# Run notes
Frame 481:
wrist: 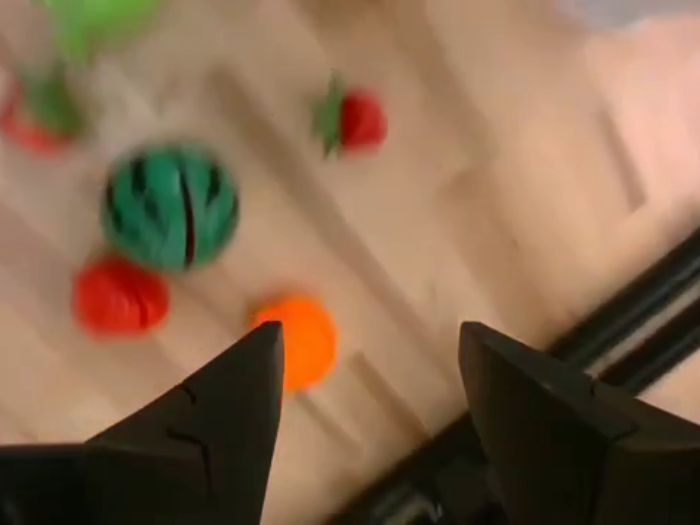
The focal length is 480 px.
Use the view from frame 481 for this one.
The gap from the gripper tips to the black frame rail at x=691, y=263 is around 33.4cm.
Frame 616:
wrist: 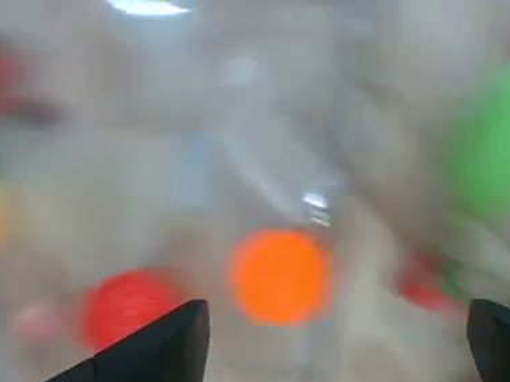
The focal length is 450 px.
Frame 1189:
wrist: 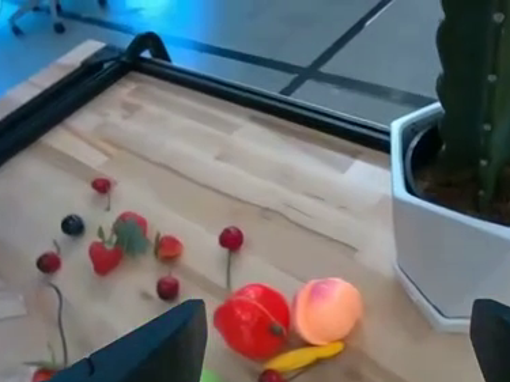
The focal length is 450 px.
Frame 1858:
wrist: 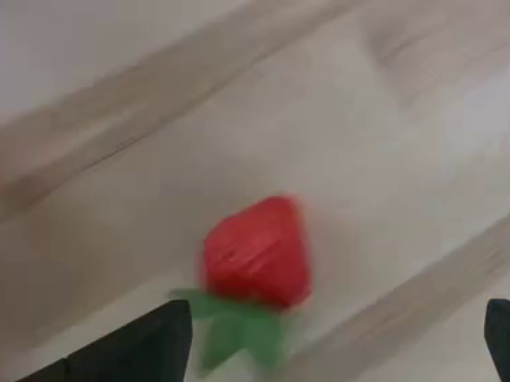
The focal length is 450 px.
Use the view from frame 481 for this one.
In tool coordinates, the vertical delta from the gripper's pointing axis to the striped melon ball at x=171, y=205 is 0.6cm up.
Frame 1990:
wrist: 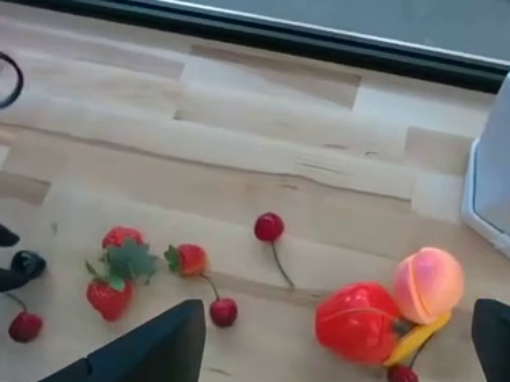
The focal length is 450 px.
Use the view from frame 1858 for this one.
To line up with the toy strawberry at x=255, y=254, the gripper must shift left.
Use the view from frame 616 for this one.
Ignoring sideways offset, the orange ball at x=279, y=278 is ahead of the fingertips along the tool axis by 11.1cm.
